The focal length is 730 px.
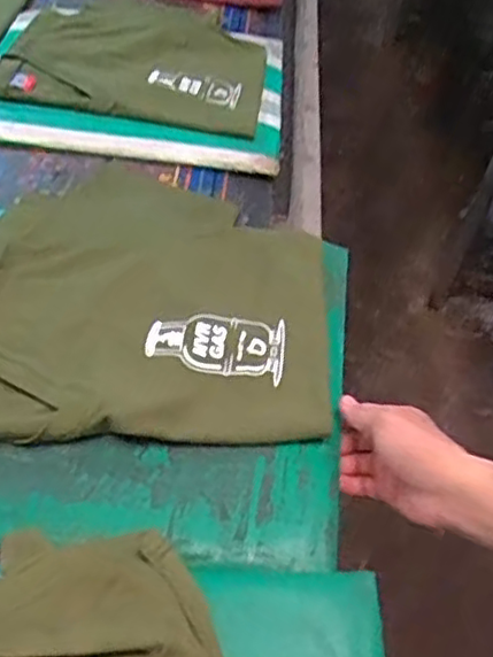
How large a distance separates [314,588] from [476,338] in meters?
1.503

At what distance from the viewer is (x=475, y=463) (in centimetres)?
53.5

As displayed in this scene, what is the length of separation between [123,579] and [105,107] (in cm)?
64.5

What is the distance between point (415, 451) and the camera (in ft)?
1.817

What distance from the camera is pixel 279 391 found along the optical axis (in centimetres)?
63.3

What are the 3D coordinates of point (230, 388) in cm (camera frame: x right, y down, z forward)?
(-1.4, 5.2, 63.7)

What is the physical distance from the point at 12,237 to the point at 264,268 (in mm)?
261

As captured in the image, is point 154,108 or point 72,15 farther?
point 72,15

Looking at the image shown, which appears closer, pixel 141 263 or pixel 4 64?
pixel 141 263

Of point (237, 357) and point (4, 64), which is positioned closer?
point (237, 357)

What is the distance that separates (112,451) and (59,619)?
149 millimetres

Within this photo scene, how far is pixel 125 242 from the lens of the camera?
74.6 cm

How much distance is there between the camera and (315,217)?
0.905m

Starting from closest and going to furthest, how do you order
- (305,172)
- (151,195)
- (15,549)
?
(15,549), (151,195), (305,172)

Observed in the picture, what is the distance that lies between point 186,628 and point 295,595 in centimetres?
8.9

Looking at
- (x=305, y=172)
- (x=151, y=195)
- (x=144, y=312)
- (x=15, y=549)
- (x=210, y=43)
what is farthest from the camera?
(x=210, y=43)

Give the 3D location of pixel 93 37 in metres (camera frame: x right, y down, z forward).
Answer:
(-0.228, -0.435, 1.096)

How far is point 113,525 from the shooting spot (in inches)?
21.98

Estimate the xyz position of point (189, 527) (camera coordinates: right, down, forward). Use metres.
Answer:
(-0.043, 0.149, 0.555)

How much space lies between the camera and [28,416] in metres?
0.596

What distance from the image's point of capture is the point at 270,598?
20.41 inches

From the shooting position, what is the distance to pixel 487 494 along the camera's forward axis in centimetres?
52.4

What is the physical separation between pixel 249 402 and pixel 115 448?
117 millimetres
